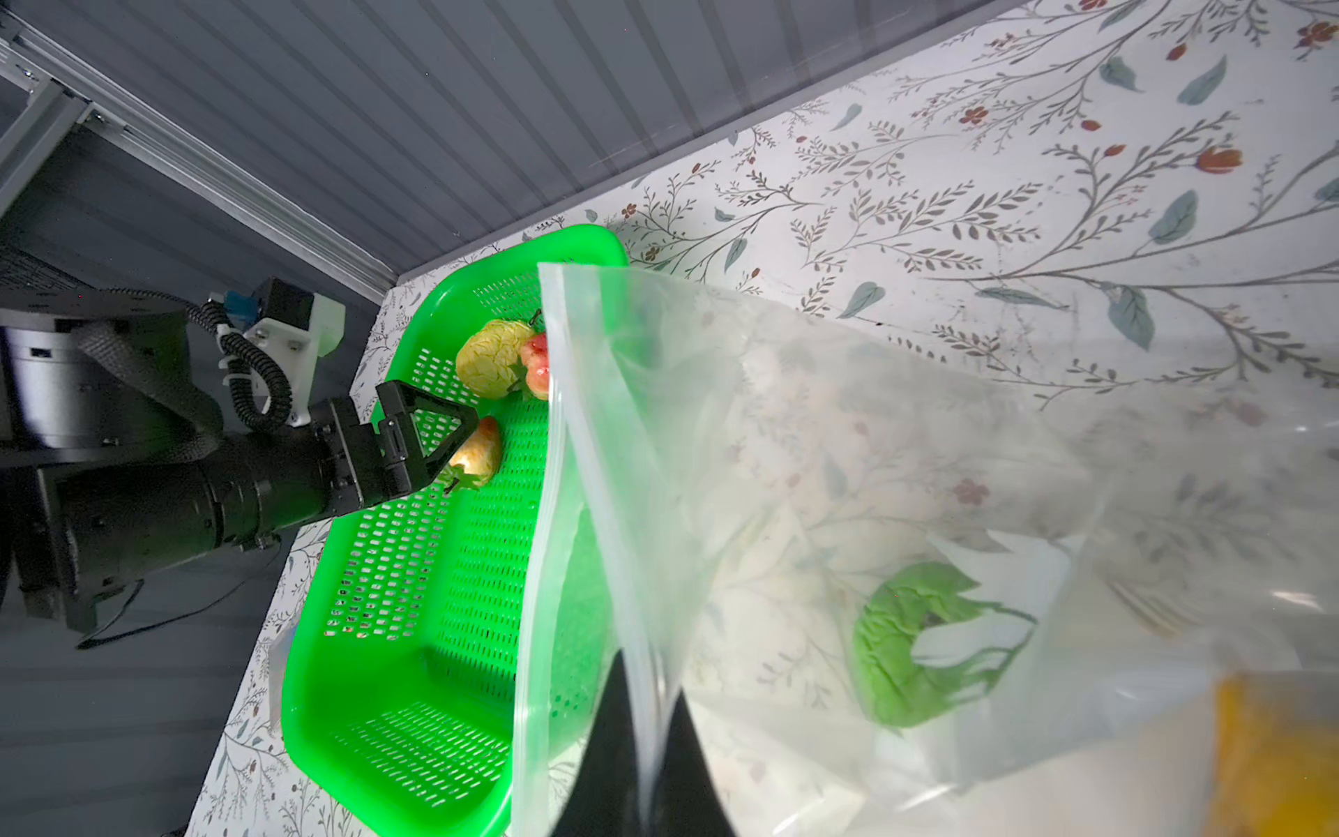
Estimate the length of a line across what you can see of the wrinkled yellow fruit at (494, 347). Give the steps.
Real size ≈ 7.1 cm
Endpoints: (477, 394), (504, 320)
Size in pixels = sqrt((504 - 477)^2 + (394 - 320)^2) = 79 px
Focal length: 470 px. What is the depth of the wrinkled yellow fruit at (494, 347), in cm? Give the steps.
Depth = focal length * real size / size in pixels = 470 * 7.1 / 79 = 42.2 cm
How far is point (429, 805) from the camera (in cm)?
25.9
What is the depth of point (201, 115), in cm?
57.4
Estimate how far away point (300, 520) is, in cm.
28.4
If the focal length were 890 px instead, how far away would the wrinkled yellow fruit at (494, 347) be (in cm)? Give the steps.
Depth = focal length * real size / size in pixels = 890 * 7.1 / 79 = 80.0 cm
